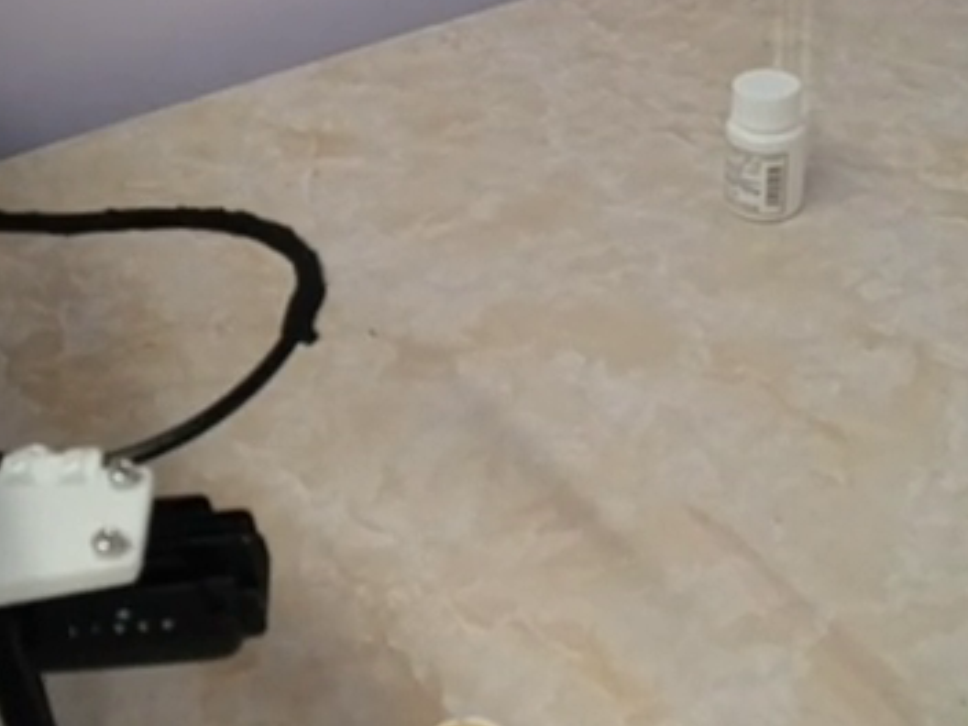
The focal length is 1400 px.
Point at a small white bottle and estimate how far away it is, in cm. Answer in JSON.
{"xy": [768, 130], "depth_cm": 57.6}
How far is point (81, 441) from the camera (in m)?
0.512
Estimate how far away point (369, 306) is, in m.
0.571
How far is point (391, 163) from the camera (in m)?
0.674
